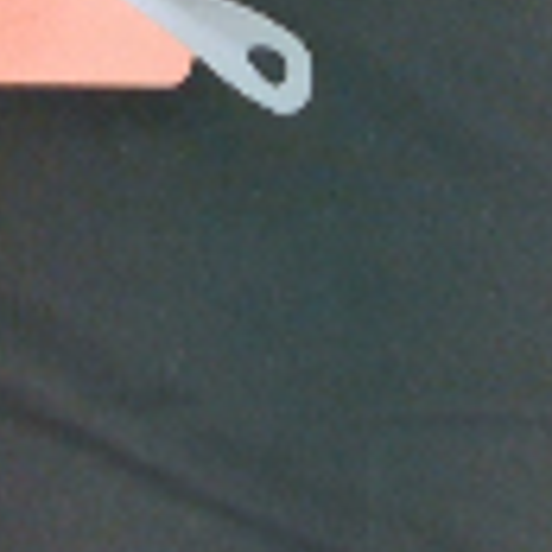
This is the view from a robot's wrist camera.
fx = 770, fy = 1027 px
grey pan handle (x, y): [193, 22]
